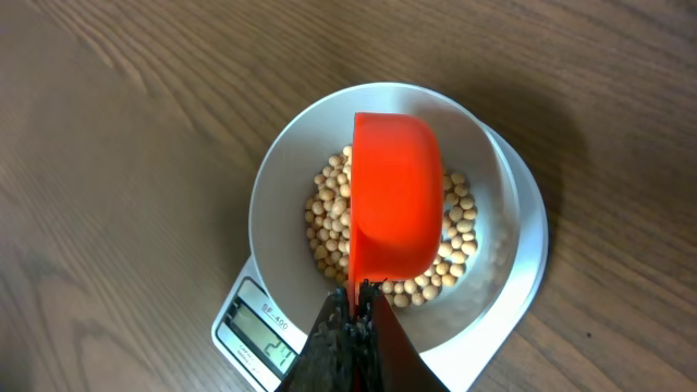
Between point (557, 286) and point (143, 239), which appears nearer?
point (557, 286)

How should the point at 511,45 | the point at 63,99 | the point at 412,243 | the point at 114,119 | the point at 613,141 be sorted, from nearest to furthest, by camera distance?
1. the point at 412,243
2. the point at 613,141
3. the point at 511,45
4. the point at 114,119
5. the point at 63,99

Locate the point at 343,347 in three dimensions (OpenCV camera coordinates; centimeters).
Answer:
(0.0, 3.0, 6.9)

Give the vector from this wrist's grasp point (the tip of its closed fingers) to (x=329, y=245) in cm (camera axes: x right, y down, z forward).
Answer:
(-0.8, -0.7, 9.4)

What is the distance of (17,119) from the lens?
0.396 meters

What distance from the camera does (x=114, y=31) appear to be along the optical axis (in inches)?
14.09

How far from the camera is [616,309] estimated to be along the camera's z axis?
7.28 inches

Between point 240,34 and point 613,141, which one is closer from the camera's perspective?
point 613,141

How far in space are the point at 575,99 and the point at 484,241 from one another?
0.110 metres

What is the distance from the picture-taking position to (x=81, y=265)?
33.1 cm

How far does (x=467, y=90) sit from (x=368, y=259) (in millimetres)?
172

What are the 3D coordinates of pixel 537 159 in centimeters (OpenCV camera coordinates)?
(11.3, -2.0, 20.7)

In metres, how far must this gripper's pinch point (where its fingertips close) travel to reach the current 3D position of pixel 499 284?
0.068

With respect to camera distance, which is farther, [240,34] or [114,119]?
[114,119]

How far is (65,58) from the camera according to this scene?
0.381 meters

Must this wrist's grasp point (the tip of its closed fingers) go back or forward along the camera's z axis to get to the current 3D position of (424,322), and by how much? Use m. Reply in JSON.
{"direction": "forward", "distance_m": 0.064}

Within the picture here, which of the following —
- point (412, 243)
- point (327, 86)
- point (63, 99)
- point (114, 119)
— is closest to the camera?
point (412, 243)

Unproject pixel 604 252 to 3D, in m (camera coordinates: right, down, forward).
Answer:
(0.141, 0.031, 0.190)

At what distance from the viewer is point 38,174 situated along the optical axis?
37.0 centimetres

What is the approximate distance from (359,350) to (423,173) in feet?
0.166

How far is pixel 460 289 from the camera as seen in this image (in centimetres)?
16.5

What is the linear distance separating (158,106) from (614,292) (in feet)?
1.206

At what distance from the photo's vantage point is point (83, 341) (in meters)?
0.318

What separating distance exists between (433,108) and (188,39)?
0.267 metres

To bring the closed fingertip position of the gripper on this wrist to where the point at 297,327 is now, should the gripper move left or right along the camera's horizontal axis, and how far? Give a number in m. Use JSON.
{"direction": "left", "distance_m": 0.021}

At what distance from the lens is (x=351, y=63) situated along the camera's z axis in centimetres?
25.9

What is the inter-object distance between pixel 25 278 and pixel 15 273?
0.017 meters
